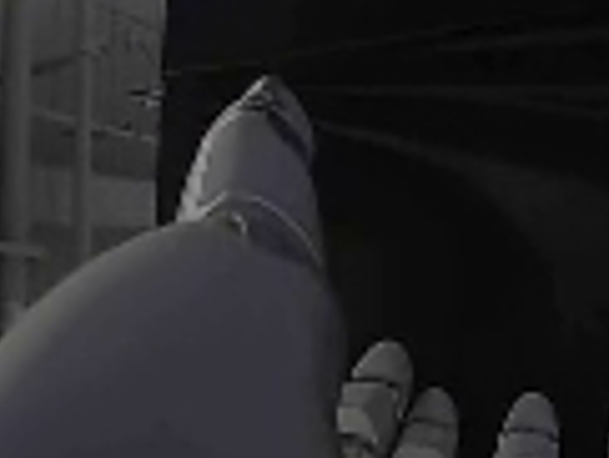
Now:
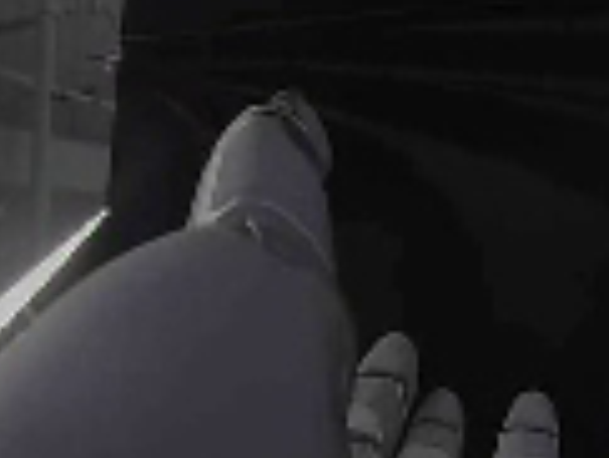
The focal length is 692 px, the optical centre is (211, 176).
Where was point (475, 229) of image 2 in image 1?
[539, 251]
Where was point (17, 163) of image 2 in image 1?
[59, 203]
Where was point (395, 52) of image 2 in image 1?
[446, 74]
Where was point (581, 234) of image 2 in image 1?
out of view
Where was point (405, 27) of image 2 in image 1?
[455, 47]
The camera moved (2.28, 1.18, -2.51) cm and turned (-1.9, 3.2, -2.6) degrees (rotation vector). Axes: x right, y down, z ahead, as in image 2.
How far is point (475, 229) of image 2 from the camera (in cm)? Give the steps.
In image 1: (539, 251)
Lens distortion: too large to triangulate
Estimated depth ≈ 94.3 cm
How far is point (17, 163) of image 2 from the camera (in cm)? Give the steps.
In image 1: (59, 203)
Lens distortion: small
With the camera's turn undone = (59, 203) rotated by (1.9, -3.2, 2.6) degrees = (17, 172)
Disparity in y = 172 - 163 = 9 px, too small to triangulate
Estimated depth ≈ 246.3 cm
